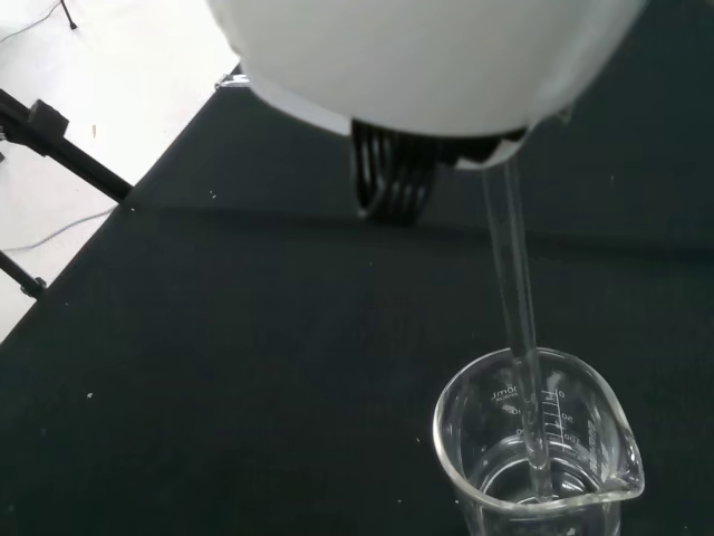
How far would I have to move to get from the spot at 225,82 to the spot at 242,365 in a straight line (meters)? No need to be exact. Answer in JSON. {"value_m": 0.35}
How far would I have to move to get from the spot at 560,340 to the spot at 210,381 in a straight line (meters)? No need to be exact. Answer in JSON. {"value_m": 0.21}
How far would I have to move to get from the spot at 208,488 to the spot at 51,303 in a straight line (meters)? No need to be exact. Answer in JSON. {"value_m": 0.23}
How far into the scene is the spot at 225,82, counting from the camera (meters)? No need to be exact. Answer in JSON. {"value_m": 0.68}
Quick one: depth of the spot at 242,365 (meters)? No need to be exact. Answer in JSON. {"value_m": 0.43}
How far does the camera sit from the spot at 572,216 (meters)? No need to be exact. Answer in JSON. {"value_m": 0.44}
